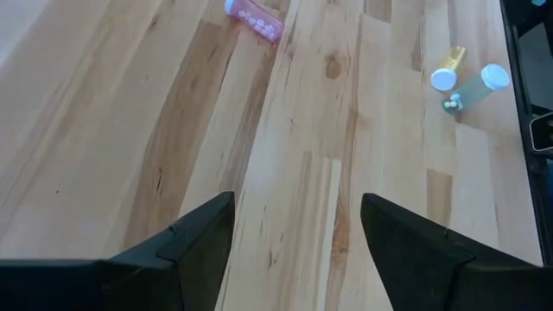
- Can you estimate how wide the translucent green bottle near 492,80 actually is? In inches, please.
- approx. 1.0 inches
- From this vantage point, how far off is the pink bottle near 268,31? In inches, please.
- approx. 11.9 inches
